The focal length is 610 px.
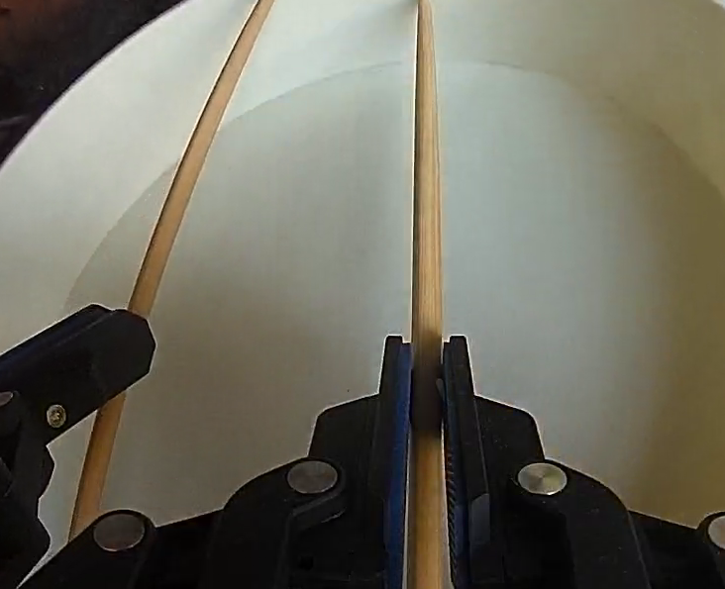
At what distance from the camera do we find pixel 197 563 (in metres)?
0.075

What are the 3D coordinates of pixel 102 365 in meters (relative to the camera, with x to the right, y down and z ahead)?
(-0.061, 0.018, 0.135)

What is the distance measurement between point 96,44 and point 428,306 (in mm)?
217

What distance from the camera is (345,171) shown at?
0.215 m

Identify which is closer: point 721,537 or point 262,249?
point 721,537

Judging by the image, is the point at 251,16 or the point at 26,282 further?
the point at 26,282

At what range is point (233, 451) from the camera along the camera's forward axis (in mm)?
180

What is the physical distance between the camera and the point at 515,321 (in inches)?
6.58

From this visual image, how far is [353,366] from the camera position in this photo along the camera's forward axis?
17.8cm

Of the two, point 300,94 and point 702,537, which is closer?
point 702,537

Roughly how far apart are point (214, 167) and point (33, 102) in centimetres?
10.9

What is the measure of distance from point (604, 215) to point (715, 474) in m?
0.083

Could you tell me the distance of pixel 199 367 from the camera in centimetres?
19.9

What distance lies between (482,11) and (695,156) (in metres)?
0.089

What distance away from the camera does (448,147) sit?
202mm

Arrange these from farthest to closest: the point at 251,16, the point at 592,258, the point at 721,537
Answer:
the point at 251,16, the point at 592,258, the point at 721,537

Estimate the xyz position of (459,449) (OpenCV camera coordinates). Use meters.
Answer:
(0.014, 0.024, 0.089)

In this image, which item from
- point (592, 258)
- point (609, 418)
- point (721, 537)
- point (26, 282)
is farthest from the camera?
point (26, 282)

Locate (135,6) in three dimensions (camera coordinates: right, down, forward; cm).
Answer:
(-11.1, -13.2, 25.2)

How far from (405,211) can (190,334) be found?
8.5 centimetres

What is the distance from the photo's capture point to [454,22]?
203 millimetres

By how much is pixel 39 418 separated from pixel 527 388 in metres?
0.121

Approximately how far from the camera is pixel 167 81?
0.758 feet
